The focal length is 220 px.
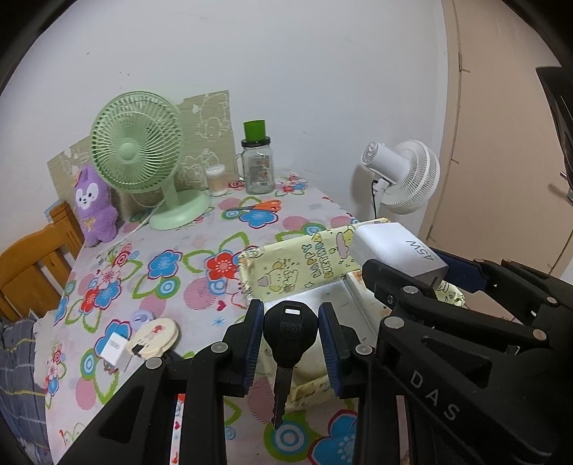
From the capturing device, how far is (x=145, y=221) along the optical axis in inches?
18.69

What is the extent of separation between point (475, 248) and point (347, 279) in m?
1.04

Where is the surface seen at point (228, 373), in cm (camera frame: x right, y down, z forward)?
(-2.2, 4.5, 6.8)

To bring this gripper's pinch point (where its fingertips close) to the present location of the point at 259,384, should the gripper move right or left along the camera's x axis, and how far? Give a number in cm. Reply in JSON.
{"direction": "left", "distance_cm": 3.3}

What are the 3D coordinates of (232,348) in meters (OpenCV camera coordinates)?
(-0.022, 0.039, 0.079)

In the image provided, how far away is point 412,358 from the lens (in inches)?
1.96

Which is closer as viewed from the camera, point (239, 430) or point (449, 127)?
point (239, 430)

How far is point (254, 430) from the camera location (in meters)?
0.17

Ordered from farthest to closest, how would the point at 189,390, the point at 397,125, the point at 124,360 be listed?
the point at 397,125 > the point at 124,360 > the point at 189,390

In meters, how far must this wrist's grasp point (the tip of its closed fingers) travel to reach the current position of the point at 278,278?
0.13

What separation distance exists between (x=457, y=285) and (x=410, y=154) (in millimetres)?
710

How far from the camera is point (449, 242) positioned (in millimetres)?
1033

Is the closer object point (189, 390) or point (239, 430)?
point (189, 390)

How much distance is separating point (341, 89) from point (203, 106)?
44.5 cm

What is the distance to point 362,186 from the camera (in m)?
0.87

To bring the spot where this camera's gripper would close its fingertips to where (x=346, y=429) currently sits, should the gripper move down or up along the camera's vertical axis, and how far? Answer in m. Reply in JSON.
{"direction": "down", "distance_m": 0.149}

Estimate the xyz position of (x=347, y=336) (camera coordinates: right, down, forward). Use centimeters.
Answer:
(2.5, 3.6, 8.5)

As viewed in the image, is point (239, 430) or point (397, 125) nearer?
point (239, 430)

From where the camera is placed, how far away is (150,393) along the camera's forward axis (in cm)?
4.7

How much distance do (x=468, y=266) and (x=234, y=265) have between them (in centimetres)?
32.7

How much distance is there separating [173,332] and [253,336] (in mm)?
211

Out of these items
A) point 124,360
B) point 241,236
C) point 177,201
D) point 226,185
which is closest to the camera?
point 124,360

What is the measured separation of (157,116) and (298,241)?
1.077ft

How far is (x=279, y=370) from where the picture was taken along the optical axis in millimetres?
107

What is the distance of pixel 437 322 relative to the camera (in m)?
0.07

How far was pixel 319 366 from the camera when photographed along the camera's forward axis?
0.664 feet

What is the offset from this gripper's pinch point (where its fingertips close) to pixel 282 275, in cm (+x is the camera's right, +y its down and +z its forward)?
(-0.7, -0.5, 12.9)
